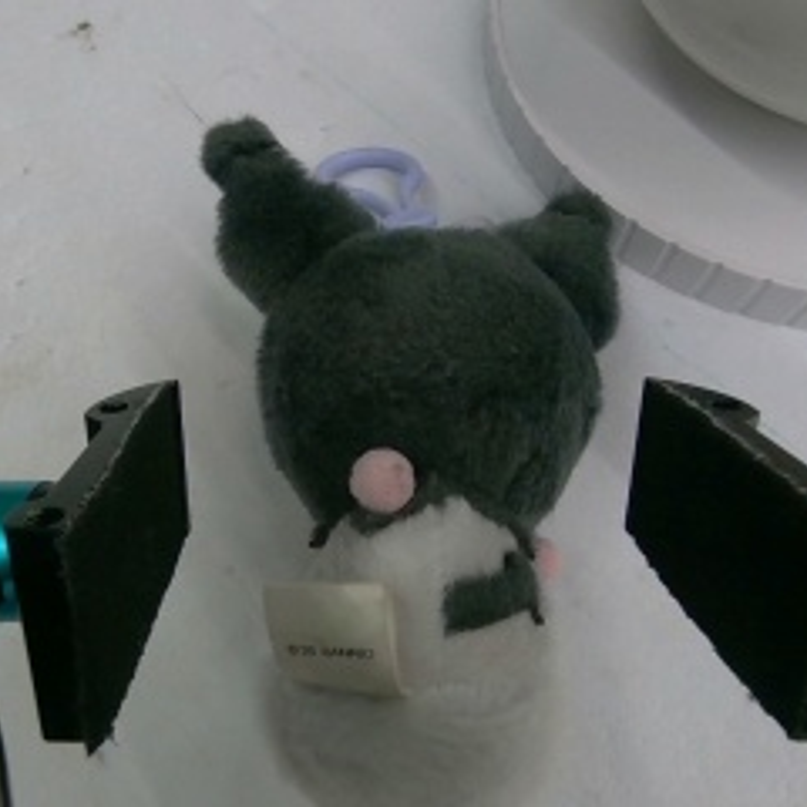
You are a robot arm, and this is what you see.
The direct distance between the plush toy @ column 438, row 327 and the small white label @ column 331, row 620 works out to 2 in.
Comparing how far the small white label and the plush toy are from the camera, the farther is the plush toy.
